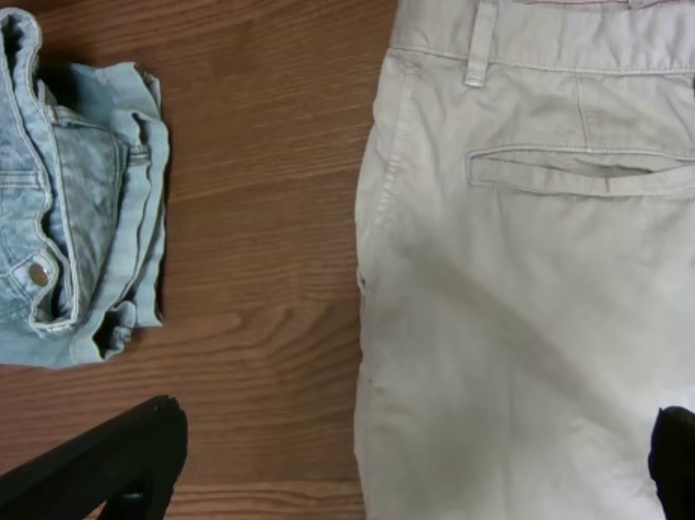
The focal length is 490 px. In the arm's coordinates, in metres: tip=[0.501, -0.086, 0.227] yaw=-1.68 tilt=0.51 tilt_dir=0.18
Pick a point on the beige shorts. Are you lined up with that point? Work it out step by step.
Beige shorts: pixel (628, 199)
Spot straight below the gripper: (475, 316)
Offset right in the picture ~ 0.095 m
Offset up in the picture ~ 0.076 m
Picture right, in the arm's axes = (cos(yaw), sin(yaw)) = (cos(-1.68), sin(-1.68)) = (-0.109, -0.994)
Picture up, in the arm's axes = (-sin(yaw), cos(yaw)) = (0.994, -0.109)
Move = offset right * picture right + offset up * picture up = 0.095 * (-0.109, -0.994) + 0.076 * (0.994, -0.109) = (0.065, -0.103) m
Target = tip + move = (0.501, -0.086) + (0.065, -0.103) = (0.566, -0.189) m
Distance to move = sqrt(0.065**2 + (-0.103)**2) = 0.122 m
Lined up (within 0.02 m)? 0.122 >= 0.02, so no
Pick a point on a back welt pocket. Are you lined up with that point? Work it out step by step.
Back welt pocket: pixel (528, 167)
Spot straight below the gripper: (475, 316)
Offset right in the picture ~ 0.034 m
Offset up in the picture ~ 0.097 m
Picture right, in the arm's axes = (cos(yaw), sin(yaw)) = (cos(-1.68), sin(-1.68)) = (-0.109, -0.994)
Picture up, in the arm's axes = (-sin(yaw), cos(yaw)) = (0.994, -0.109)
Move = offset right * picture right + offset up * picture up = 0.034 * (-0.109, -0.994) + 0.097 * (0.994, -0.109) = (0.093, -0.044) m
Target = tip + move = (0.501, -0.086) + (0.093, -0.044) = (0.594, -0.130) m
Distance to move = sqrt(0.093**2 + (-0.044)**2) = 0.103 m
Lined up (within 0.02 m)? 0.103 >= 0.02, so no
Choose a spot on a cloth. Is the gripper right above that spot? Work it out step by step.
Cloth: pixel (53, 140)
Spot straight below the gripper: (475, 316)
Offset right in the picture ~ -0.261 m
Offset up in the picture ~ 0.108 m
Picture right, in the arm's axes = (cos(yaw), sin(yaw)) = (cos(-1.68), sin(-1.68)) = (-0.109, -0.994)
Picture up, in the arm's axes = (-sin(yaw), cos(yaw)) = (0.994, -0.109)
Move = offset right * picture right + offset up * picture up = -0.261 * (-0.109, -0.994) + 0.108 * (0.994, -0.109) = (0.136, 0.248) m
Target = tip + move = (0.501, -0.086) + (0.136, 0.248) = (0.637, 0.162) m
Distance to move = sqrt(0.136**2 + 0.248**2) = 0.283 m
Lined up (within 0.02 m)? 0.283 >= 0.02, so no
